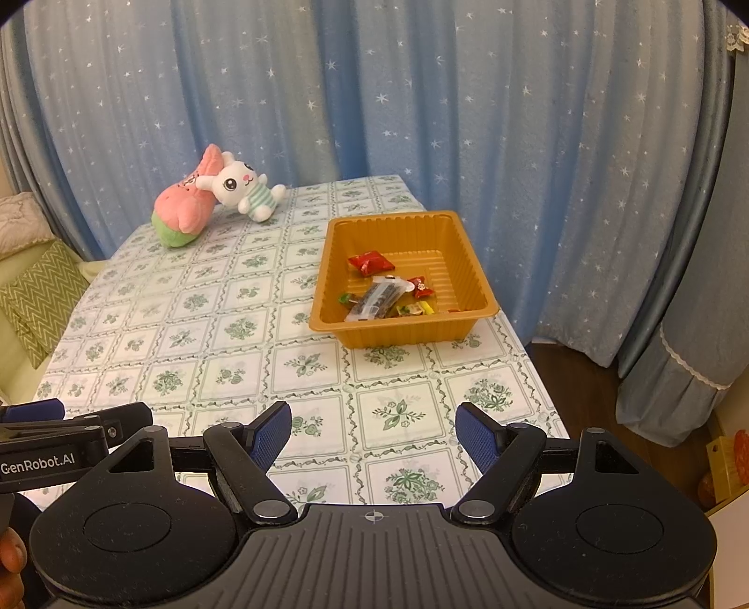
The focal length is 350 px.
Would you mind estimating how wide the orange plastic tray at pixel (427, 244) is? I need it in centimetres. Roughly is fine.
21 centimeters
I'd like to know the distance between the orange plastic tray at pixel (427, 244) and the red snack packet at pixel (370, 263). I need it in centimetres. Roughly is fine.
12 centimeters
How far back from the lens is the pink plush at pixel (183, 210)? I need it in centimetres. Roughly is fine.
63 centimeters
